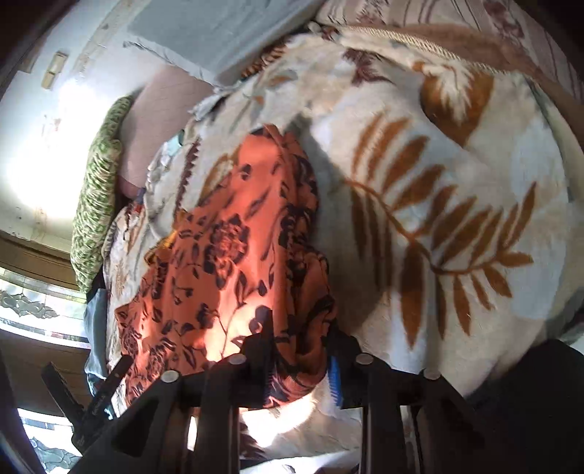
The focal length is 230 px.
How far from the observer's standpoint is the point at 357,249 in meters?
0.149

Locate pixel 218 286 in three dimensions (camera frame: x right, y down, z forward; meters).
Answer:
(-0.073, 0.028, 0.200)

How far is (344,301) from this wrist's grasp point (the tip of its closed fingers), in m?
0.037

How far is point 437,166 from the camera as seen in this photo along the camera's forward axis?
0.111 metres

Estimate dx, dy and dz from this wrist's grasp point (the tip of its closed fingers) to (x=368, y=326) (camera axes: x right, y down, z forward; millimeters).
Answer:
(45, 8, 5)

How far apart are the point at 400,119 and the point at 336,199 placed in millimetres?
79

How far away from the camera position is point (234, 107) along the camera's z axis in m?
0.361

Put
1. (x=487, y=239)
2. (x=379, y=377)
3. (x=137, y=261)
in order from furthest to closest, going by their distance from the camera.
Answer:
(x=137, y=261) > (x=487, y=239) > (x=379, y=377)

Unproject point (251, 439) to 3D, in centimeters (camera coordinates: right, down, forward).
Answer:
(-4.6, 19.0, 17.2)

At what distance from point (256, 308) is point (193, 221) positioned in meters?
0.172

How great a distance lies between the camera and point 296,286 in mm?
124

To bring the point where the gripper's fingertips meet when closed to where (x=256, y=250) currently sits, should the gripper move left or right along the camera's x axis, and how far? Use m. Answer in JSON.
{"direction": "left", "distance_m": 0.032}

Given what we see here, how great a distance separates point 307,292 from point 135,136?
708 mm

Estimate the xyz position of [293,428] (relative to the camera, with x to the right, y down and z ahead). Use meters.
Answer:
(-0.002, 0.149, 0.152)

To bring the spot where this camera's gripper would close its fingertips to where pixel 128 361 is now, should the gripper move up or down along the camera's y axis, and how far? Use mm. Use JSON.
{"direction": "down", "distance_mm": 99}

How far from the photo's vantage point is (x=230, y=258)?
0.649 ft

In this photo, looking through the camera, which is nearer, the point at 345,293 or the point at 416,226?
the point at 416,226

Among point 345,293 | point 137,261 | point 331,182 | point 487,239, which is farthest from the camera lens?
point 137,261

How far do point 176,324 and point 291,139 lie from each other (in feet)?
0.787

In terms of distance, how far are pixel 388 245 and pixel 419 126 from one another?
80 mm

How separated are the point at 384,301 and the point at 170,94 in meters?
0.666

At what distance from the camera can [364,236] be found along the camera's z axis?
14.5cm

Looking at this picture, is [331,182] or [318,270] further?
[331,182]

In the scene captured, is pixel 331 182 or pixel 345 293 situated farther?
pixel 331 182

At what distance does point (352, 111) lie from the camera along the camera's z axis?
132 millimetres

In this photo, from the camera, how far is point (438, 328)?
0.112 meters

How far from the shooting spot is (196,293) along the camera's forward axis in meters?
0.219
